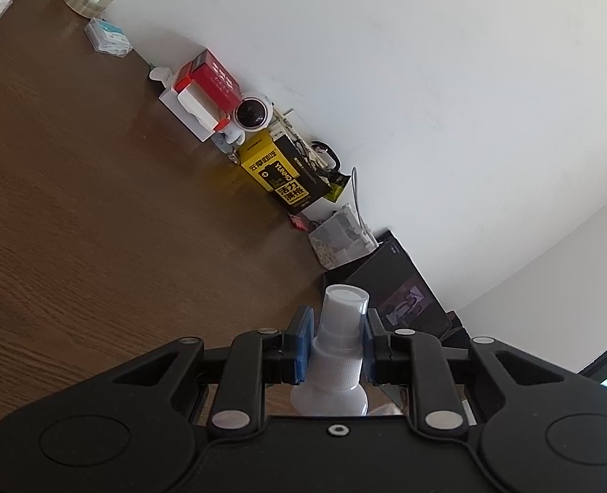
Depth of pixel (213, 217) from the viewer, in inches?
20 inches.
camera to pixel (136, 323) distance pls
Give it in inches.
11 inches.
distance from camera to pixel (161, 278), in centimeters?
33 centimeters.
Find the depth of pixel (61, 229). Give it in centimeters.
25 centimeters.
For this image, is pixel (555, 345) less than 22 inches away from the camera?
Nope.
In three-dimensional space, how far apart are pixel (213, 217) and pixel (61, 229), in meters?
0.26 meters.
